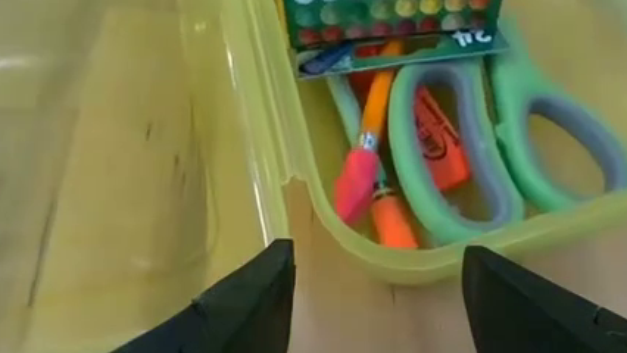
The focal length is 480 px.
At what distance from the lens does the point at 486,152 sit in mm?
150

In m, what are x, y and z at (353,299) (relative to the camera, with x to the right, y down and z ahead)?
(0.012, 0.036, 0.138)

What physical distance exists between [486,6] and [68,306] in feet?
0.516

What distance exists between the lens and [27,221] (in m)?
0.140

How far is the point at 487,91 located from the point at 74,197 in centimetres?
13.9

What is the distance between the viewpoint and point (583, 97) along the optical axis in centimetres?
18.7

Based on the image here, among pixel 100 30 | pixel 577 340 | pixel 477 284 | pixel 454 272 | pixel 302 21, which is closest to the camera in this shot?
pixel 577 340

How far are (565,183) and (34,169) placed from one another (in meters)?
0.175

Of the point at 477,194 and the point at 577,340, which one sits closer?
the point at 577,340

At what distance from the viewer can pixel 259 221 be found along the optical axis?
5.78 inches

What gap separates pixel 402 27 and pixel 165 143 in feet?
0.287

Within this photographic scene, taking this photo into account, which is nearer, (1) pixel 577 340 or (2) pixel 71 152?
(1) pixel 577 340

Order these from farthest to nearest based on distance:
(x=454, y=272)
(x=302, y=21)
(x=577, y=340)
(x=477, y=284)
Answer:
(x=302, y=21), (x=454, y=272), (x=477, y=284), (x=577, y=340)

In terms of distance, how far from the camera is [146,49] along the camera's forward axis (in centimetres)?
17.7

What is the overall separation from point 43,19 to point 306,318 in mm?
143

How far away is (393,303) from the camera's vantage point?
138 millimetres

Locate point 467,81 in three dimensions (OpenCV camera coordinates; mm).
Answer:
(53, -33, 161)

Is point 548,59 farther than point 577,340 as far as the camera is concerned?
Yes

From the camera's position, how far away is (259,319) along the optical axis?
7.5 centimetres

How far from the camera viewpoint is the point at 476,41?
16.4cm

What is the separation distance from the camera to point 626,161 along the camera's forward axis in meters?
0.158

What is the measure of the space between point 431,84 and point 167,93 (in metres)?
0.092

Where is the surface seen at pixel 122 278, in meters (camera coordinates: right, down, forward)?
(-0.052, 0.028, 0.134)
